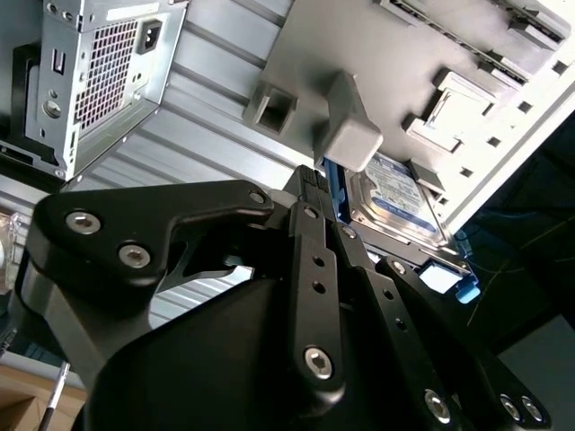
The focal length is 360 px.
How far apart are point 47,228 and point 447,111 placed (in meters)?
0.336

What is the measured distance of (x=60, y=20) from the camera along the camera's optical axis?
0.159 m

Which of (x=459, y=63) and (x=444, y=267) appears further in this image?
(x=459, y=63)

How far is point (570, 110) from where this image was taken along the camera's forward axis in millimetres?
334

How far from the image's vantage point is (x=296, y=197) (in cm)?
14.6

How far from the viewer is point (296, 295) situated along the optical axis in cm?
7.9

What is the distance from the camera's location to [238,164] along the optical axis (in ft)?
1.272

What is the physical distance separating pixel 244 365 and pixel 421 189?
30.0 cm

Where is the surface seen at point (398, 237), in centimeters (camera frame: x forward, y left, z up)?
(24.0, -7.6, -1.6)

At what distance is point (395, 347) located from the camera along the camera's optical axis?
76 mm

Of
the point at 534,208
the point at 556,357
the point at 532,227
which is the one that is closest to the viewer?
the point at 534,208

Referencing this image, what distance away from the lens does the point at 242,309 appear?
7.8 centimetres

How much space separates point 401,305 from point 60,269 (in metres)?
0.079

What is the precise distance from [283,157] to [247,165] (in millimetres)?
41

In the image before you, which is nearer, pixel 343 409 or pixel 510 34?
pixel 343 409

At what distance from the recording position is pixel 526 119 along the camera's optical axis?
34.3cm

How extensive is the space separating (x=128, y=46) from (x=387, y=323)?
26.7 cm

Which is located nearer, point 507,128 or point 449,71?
point 449,71

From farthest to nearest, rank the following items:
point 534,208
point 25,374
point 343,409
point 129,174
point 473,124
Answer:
point 534,208, point 25,374, point 129,174, point 473,124, point 343,409

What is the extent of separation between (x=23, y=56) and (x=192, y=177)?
0.231 meters

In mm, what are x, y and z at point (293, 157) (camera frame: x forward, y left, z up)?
(380, -7, 60)

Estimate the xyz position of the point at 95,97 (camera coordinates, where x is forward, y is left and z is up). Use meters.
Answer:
(0.242, 0.131, 0.080)

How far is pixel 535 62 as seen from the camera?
0.307 meters
